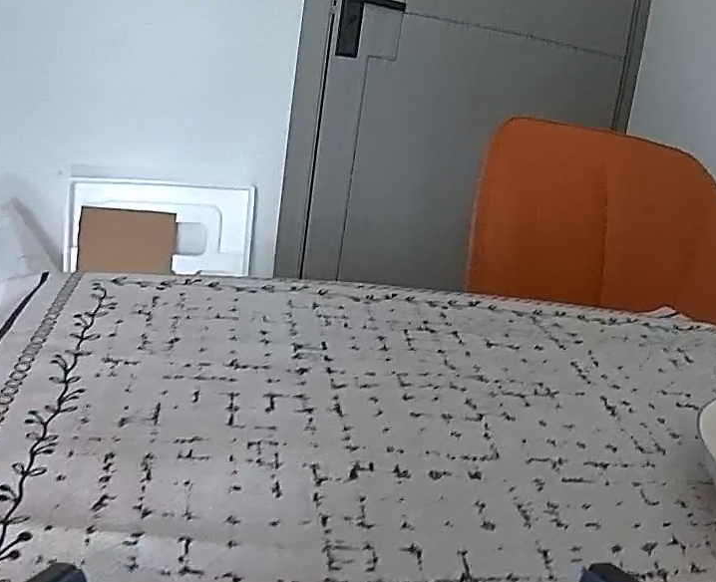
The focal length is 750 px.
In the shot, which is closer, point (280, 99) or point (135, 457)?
point (135, 457)

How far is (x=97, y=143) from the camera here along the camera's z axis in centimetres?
175.2

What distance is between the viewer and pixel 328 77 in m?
1.78

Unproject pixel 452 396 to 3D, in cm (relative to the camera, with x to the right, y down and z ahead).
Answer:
(6.3, 7.0, 49.2)

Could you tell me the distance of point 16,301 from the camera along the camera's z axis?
0.57 meters

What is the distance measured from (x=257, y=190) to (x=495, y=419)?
1472 millimetres

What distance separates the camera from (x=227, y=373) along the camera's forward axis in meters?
0.48

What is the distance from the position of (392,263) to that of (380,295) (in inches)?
51.52

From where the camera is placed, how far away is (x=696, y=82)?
5.232 ft

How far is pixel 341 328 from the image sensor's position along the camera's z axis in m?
0.58

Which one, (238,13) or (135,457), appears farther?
(238,13)

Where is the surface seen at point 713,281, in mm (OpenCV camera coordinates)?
(511, -26, 985)

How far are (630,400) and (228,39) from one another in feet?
4.82

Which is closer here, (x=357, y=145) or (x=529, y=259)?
(x=529, y=259)

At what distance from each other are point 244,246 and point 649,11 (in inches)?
49.58

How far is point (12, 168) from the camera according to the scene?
173.3 cm

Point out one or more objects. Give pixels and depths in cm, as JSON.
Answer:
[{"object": "tabletop", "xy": [304, 443], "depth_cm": 40.9}]

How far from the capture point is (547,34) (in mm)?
1819
